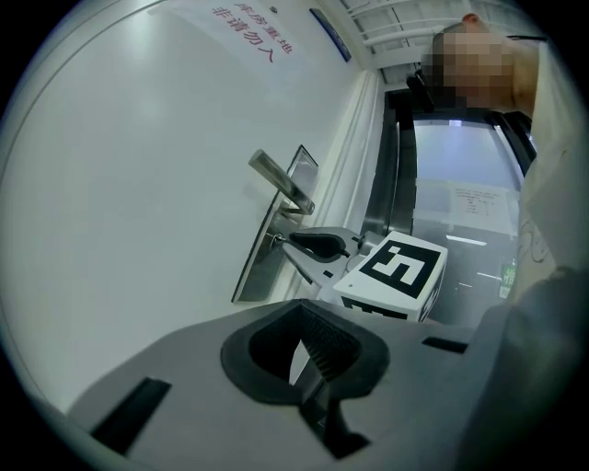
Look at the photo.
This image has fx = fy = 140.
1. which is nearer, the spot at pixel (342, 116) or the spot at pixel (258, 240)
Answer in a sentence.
In this photo, of the spot at pixel (342, 116) and the spot at pixel (258, 240), the one closer to the camera is the spot at pixel (258, 240).
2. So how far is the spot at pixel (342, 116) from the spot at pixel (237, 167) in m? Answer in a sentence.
The real-world distance between the spot at pixel (342, 116) and the spot at pixel (237, 167) is approximately 0.407 m.
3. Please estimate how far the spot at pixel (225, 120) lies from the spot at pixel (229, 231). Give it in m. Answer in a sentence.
A string stretched from the spot at pixel (225, 120) to the spot at pixel (229, 231) would measure 0.169 m.
